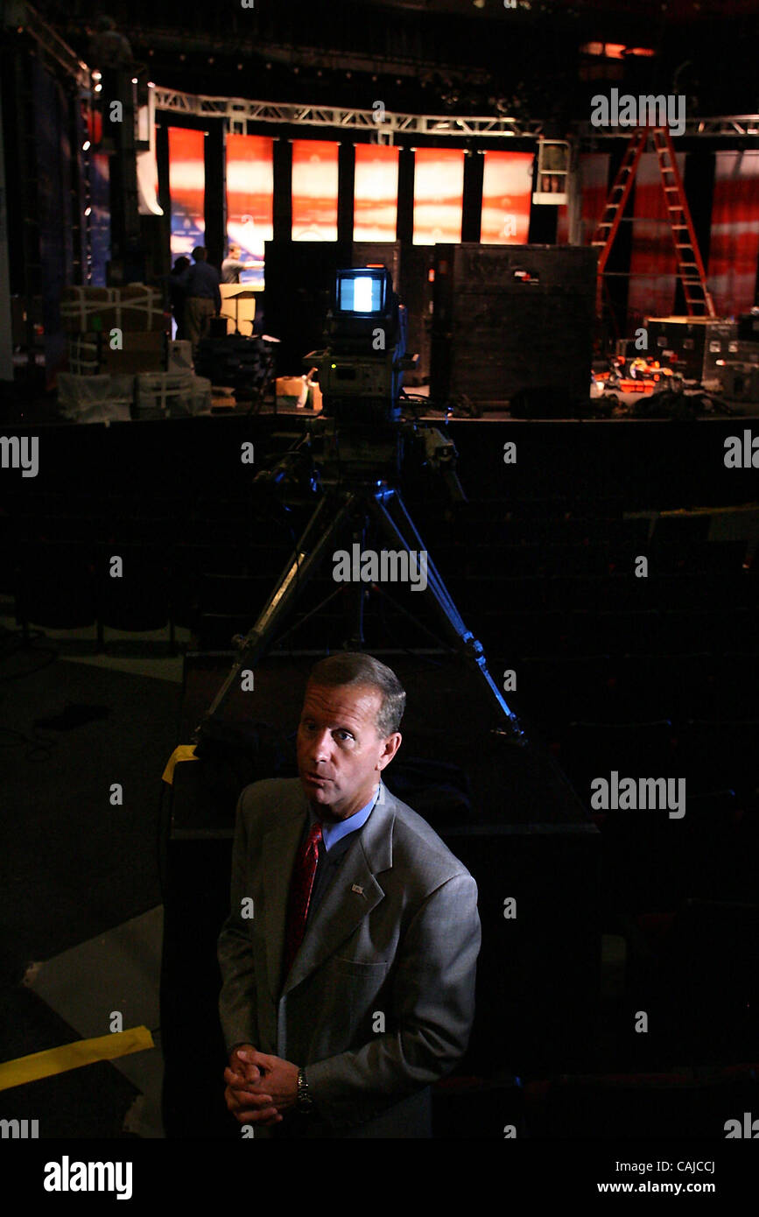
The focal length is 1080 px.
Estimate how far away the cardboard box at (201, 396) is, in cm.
1011.7
